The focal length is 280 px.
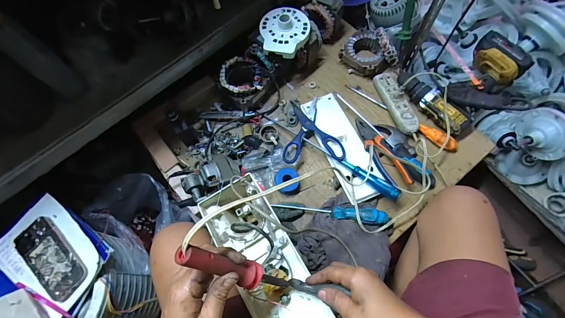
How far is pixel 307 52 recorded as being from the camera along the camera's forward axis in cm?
68.4

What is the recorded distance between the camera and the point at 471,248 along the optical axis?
45.6 centimetres

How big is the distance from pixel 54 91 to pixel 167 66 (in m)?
0.243

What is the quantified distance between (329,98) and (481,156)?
37.0cm

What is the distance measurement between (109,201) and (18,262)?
20.7 centimetres

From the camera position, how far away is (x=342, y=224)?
0.556 m

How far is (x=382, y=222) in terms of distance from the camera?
550 millimetres

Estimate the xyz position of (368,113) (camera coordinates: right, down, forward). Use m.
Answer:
(0.215, -0.113, 0.694)

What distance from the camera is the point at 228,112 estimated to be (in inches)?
27.61

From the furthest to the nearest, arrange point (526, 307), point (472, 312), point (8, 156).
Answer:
point (526, 307)
point (8, 156)
point (472, 312)

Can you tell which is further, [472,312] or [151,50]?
[151,50]

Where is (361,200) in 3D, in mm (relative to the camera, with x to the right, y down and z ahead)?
(165, 88, 586)

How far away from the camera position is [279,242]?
40.4 cm

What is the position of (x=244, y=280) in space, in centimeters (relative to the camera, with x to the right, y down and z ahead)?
(-4.0, 13.1, 30.0)

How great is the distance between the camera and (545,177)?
2.365 feet

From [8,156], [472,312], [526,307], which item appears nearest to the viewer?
[472,312]

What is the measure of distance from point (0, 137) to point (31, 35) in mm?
223

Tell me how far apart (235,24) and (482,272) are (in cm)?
71.6

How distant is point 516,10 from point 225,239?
83.1 cm

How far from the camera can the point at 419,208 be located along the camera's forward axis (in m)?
0.601

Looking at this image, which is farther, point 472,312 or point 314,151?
point 314,151

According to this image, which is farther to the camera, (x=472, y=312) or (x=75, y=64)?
(x=75, y=64)

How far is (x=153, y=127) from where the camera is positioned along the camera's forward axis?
0.649 meters
